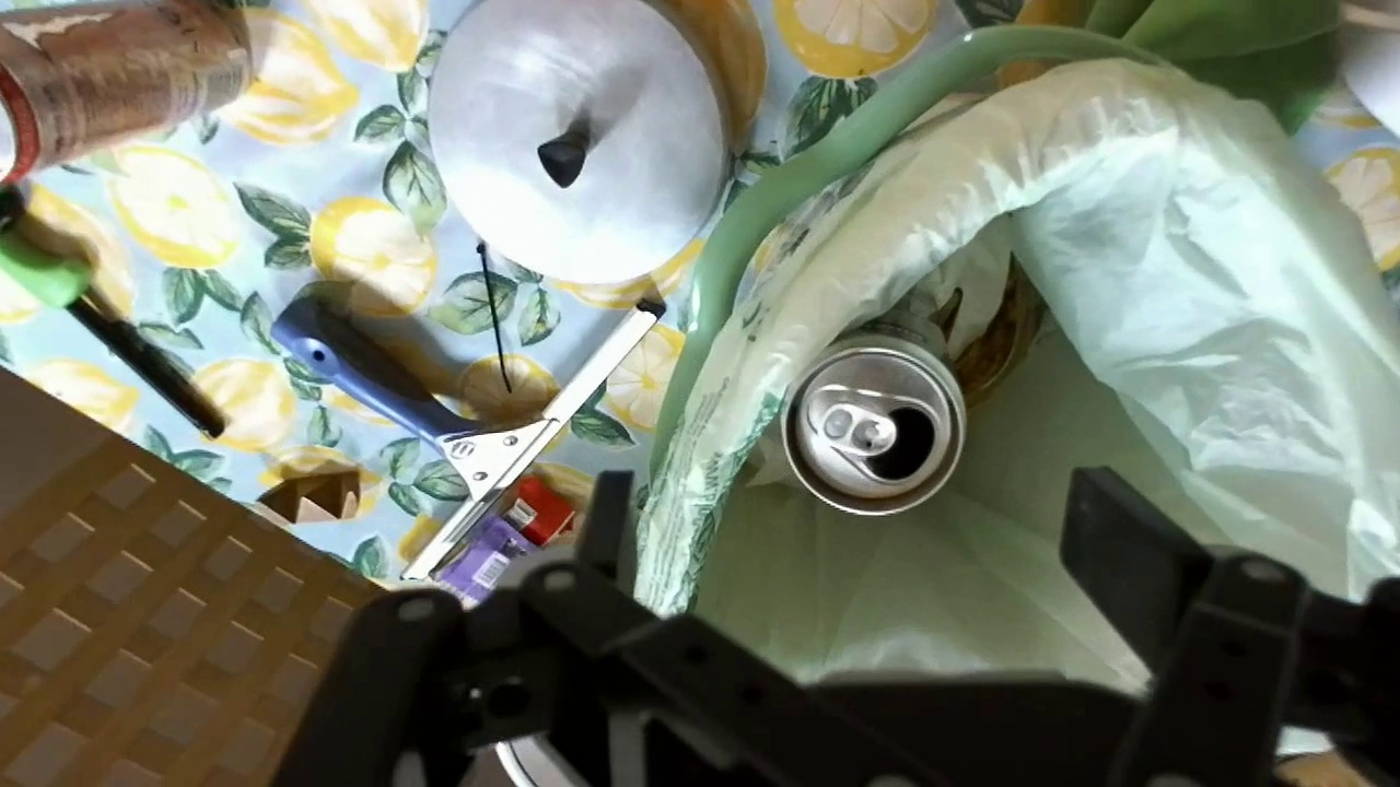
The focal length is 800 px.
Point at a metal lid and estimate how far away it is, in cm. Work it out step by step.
Location: (575, 107)
Opposite edges: (432, 141), (725, 141)
Size in the image = 725 - 432 = 293 px
Physical size: about 14.9 cm
Depth = focal length * physical size / size in the image = 800 * 14.9 / 293 = 40.7 cm
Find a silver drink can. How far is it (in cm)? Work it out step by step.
Location: (872, 408)
Opposite edges: (794, 474), (952, 376)
Size in the image = sqrt((952 - 794)^2 + (474 - 376)^2) = 186 px
Physical size: about 5.7 cm
Depth = focal length * physical size / size in the image = 800 * 5.7 / 186 = 24.5 cm
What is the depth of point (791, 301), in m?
0.241
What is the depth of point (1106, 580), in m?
0.144
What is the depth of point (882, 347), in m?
0.243
